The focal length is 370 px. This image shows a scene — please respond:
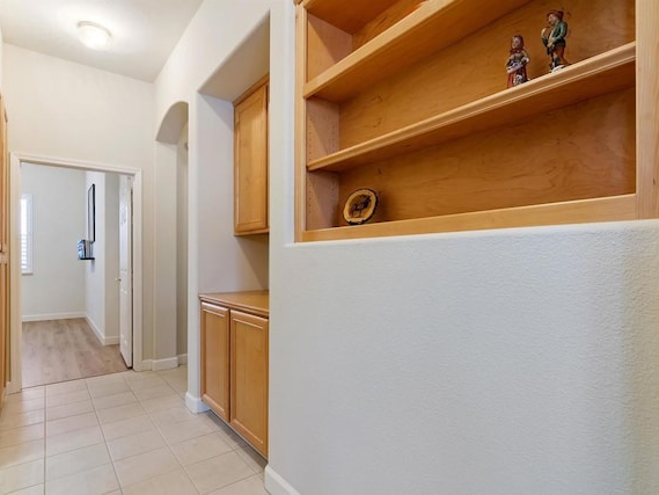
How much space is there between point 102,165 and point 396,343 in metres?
3.47

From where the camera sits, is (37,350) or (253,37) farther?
(37,350)

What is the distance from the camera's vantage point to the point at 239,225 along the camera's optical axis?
9.19ft

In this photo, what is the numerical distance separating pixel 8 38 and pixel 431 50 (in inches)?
140

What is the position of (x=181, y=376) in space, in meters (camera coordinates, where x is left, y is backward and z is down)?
(1.40, -3.52, 1.21)

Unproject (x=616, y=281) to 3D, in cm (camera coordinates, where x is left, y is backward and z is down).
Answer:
(-56, -73, 7)

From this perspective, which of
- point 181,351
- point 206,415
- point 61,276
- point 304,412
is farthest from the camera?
point 61,276

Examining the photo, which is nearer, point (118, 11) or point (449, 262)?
point (449, 262)

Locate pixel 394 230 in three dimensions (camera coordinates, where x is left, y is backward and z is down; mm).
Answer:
(-225, -1302, -60)

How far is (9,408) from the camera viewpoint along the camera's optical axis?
2766mm

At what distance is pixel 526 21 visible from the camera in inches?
45.6

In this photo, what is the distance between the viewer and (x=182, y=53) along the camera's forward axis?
3.03 meters

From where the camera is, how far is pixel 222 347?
236 centimetres

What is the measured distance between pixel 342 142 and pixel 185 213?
102 inches

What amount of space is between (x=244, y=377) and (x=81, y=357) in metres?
3.06

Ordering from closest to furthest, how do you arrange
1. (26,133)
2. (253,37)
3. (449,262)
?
(449,262)
(253,37)
(26,133)

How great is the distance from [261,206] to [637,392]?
2167mm

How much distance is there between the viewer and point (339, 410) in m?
1.42

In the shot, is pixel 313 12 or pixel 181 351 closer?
pixel 313 12

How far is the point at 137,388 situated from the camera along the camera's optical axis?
125 inches

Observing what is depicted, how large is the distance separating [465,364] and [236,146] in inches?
95.3

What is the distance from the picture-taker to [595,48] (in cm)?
100

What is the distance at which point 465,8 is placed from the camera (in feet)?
3.80
